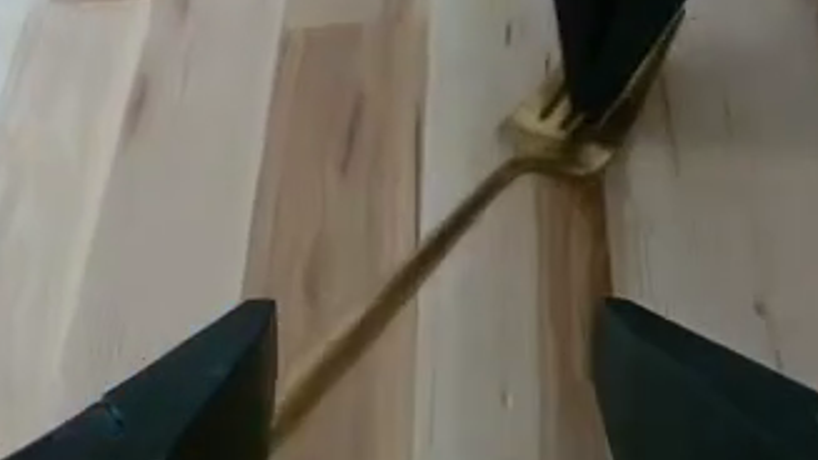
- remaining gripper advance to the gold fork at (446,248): 0.082m
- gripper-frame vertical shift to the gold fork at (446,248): 0.023m down
